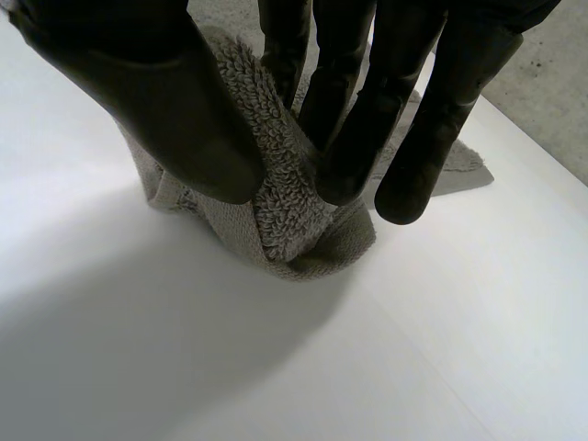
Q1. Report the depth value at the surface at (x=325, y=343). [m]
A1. 0.140 metres

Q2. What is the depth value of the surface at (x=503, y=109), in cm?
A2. 57.2 centimetres

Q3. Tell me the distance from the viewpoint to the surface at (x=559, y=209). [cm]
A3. 37.3 centimetres

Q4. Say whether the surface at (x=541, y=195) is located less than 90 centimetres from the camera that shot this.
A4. Yes

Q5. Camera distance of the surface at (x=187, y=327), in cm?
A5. 12.1 centimetres

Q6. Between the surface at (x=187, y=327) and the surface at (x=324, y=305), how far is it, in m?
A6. 0.057 metres

